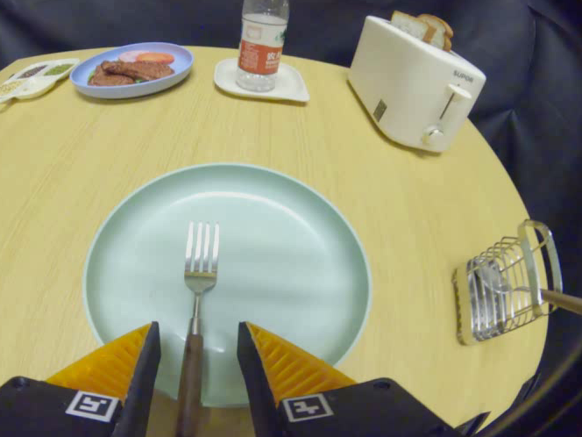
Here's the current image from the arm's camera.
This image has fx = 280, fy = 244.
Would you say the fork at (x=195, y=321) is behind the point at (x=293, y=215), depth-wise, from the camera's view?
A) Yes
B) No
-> B)
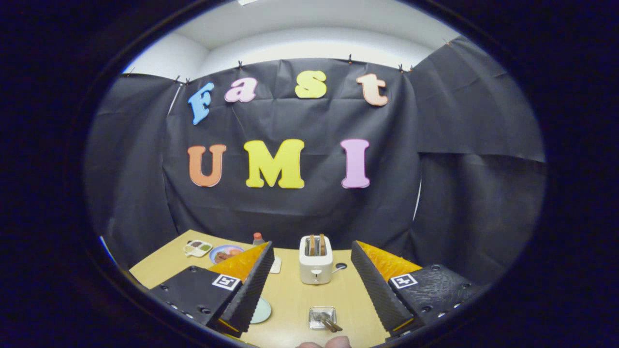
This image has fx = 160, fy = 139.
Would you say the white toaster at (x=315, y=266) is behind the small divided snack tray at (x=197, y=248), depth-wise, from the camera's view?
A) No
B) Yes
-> A)
